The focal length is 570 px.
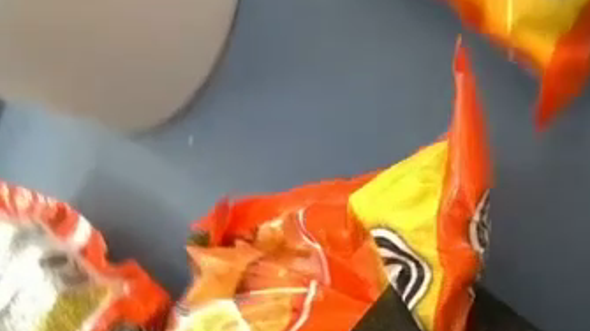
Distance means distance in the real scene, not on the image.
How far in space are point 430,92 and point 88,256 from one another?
0.417 ft

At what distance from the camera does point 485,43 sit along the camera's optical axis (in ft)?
0.46

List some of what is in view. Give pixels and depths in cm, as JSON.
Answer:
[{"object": "plant pot", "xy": [80, 2], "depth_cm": 17.7}, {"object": "packet", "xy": [273, 321], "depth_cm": 12.7}]

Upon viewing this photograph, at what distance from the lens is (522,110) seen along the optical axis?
0.13 metres

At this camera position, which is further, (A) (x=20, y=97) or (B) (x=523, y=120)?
(A) (x=20, y=97)

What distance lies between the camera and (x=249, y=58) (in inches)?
7.64

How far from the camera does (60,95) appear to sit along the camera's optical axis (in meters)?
0.20

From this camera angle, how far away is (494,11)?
10.2 centimetres

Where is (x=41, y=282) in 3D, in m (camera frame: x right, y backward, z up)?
(-0.079, -0.191, -0.037)

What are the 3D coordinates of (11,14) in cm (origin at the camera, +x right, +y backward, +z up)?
(-7.5, -16.9, 4.0)

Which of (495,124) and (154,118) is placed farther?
(154,118)

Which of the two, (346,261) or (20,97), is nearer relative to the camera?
(346,261)

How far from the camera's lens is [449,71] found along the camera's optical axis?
14.3 centimetres

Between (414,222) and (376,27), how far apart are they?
0.268 feet

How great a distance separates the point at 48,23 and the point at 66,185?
100 mm

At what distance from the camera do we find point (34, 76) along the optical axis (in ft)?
0.61

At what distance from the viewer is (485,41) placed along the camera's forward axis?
0.14 meters

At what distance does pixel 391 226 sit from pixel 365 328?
0.082 feet
